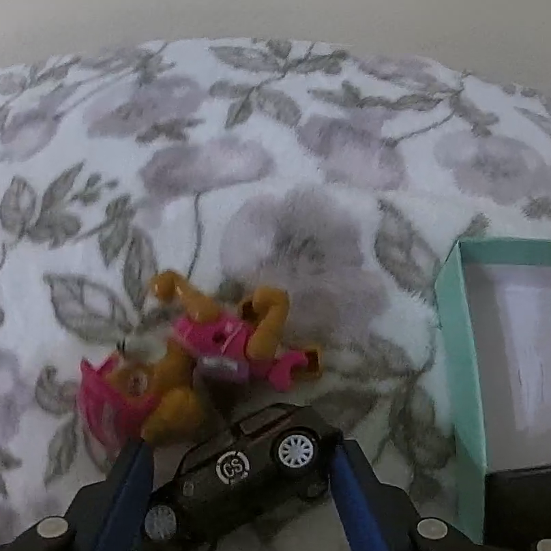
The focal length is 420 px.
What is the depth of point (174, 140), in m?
0.210
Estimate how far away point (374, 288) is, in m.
0.162
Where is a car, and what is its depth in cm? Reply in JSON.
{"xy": [269, 458], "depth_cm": 11.0}
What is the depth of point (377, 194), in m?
0.175
